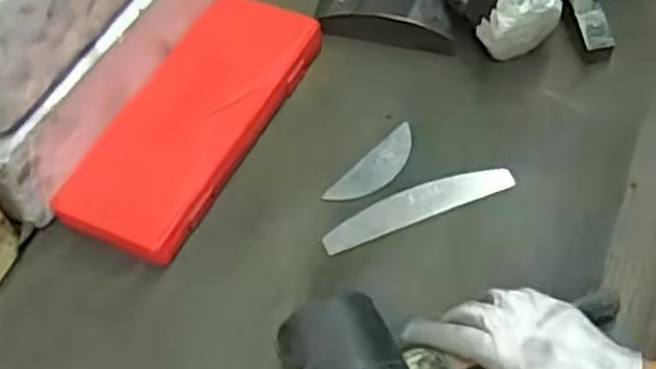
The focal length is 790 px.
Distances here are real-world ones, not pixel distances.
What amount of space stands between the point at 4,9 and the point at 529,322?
1.231 feet

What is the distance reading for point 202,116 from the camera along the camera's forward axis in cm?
65.8

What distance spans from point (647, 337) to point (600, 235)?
3.58 inches

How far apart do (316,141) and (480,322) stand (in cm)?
22.6

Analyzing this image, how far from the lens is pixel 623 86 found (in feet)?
2.247

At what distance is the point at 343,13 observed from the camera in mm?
704

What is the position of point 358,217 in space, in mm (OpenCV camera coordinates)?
(24, 26, 616)

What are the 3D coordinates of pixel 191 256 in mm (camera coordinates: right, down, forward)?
(-100, 54, 597)

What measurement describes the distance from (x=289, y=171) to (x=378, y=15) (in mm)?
166

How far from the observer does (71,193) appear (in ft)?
2.017

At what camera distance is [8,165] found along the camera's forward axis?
1.834ft

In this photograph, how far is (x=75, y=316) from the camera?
1.879 ft

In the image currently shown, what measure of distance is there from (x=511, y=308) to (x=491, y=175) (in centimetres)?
15.3

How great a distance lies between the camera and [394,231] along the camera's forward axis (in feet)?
1.993

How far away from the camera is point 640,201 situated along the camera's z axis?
24.31 inches

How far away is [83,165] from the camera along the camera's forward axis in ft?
2.073

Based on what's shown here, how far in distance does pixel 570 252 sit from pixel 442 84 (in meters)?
0.191

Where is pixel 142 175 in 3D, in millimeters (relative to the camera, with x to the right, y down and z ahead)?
(-141, -6, 624)
